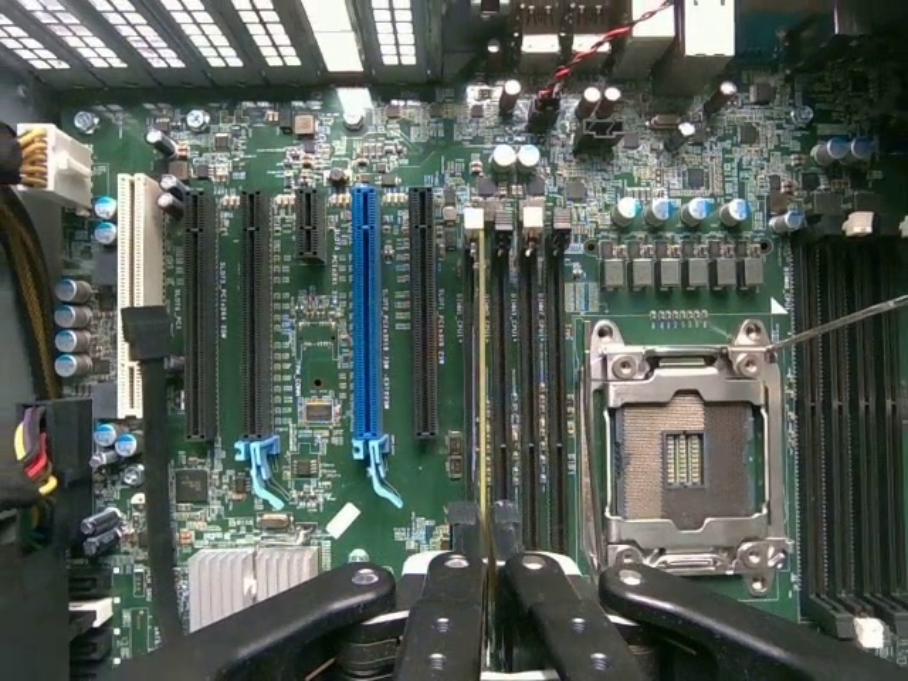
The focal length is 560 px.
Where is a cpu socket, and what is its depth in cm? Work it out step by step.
Pixel: (685, 432)
Endpoints: (599, 463), (782, 451)
Apparent size = √((782 − 599)² + (463 − 451)²) = 183 px
True size ≈ 7.0 cm
Depth = focal length × true size / apparent size = 560 × 7.0 / 183 = 21.4 cm
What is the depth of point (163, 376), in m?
0.20
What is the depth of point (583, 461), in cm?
20.9
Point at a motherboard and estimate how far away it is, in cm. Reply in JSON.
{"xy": [440, 301], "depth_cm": 21.2}
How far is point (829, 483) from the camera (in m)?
0.21
